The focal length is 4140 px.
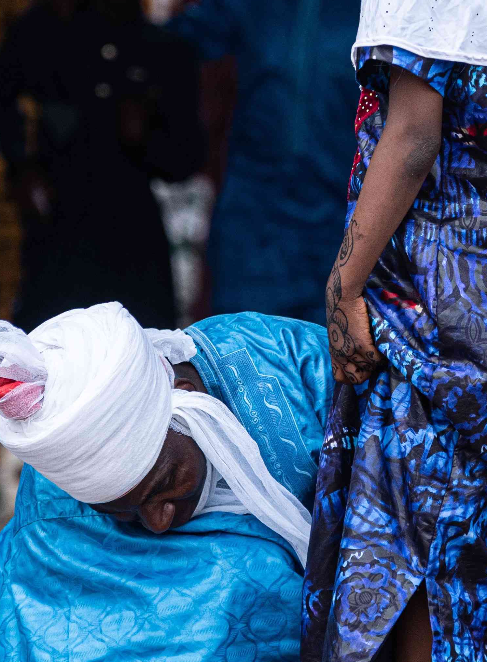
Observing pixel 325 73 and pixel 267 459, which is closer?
pixel 267 459

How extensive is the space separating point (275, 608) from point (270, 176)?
16.2 feet

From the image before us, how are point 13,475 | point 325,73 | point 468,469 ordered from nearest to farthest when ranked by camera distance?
1. point 468,469
2. point 325,73
3. point 13,475

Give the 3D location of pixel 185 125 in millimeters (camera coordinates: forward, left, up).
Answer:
(10826, 151, 537)

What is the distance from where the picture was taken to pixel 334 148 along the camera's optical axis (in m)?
10.9

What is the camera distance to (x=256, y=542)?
625cm

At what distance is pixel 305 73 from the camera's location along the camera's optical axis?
35.7 feet

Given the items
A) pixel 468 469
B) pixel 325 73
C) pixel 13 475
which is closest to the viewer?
pixel 468 469

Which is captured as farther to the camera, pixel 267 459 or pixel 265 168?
pixel 265 168

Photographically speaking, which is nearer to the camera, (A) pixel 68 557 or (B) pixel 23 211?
(A) pixel 68 557

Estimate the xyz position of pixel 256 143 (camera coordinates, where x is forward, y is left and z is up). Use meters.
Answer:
(11.06, -0.03, 0.50)

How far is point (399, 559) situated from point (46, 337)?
2.45 feet

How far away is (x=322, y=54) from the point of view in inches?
428

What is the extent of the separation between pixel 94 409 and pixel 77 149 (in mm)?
5018

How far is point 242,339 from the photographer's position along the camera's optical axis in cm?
661

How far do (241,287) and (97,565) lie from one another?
4.88m

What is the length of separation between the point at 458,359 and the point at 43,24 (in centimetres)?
539

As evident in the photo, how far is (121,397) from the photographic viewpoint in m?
6.02

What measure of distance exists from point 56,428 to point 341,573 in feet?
1.57

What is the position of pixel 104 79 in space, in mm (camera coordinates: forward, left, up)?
(10840, 363, 658)

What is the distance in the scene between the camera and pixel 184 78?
35.5 feet

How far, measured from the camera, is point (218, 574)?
20.1 feet

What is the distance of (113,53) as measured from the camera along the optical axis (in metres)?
10.8
